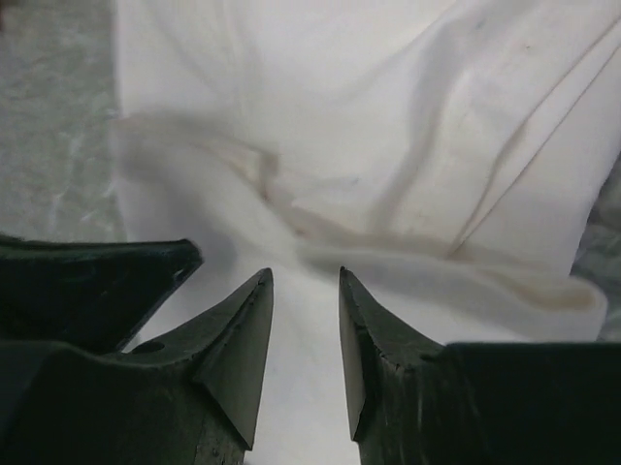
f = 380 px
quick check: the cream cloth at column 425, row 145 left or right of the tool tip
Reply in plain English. The cream cloth at column 425, row 145 lies to the gripper's right.
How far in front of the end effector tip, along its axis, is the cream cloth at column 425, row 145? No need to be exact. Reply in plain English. The approach depth from the fingertips to the cream cloth at column 425, row 145 is about 5 centimeters.
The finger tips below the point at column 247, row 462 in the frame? No.
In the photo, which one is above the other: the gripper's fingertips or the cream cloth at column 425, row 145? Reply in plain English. The cream cloth at column 425, row 145 appears above the gripper's fingertips in the photo.
